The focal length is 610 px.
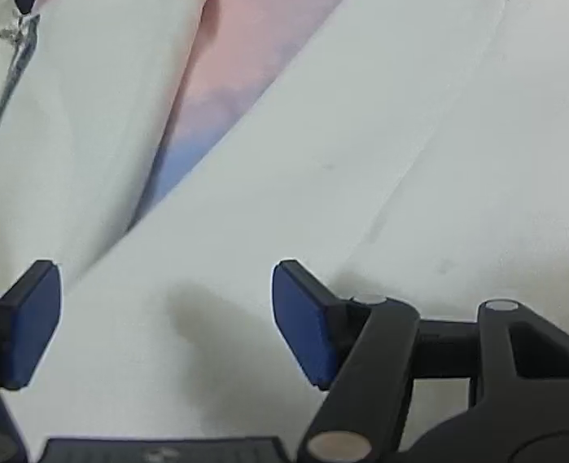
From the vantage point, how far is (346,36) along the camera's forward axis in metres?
0.25

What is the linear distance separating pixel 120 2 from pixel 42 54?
2.75 inches

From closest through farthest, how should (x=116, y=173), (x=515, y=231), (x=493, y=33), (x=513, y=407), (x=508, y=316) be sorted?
(x=513, y=407) < (x=508, y=316) < (x=515, y=231) < (x=493, y=33) < (x=116, y=173)

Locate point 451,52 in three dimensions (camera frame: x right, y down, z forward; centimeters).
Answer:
(6.8, -6.7, 22.7)

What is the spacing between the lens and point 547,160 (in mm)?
190

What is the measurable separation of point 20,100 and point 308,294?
30.3 cm

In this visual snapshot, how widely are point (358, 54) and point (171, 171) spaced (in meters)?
0.10

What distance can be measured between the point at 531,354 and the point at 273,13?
240 millimetres

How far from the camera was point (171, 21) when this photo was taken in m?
0.30

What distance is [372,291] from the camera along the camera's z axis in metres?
0.20

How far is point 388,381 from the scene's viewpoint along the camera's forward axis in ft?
0.25

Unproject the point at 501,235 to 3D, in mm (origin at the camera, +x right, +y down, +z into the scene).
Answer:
(70, 3, 189)

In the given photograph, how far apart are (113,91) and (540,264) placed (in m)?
0.23

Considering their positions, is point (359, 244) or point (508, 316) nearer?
point (508, 316)

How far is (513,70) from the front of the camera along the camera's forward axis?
0.691 feet

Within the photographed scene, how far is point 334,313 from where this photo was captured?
0.11 meters

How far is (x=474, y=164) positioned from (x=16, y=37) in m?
0.33

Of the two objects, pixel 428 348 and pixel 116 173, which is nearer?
pixel 428 348

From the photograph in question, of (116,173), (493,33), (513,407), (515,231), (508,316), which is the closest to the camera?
(513,407)

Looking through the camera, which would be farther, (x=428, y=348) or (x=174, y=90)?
(x=174, y=90)

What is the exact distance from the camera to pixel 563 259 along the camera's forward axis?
0.17m

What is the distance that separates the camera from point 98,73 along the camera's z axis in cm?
31.8

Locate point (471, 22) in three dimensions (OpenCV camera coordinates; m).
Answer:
(0.078, -0.080, 0.226)
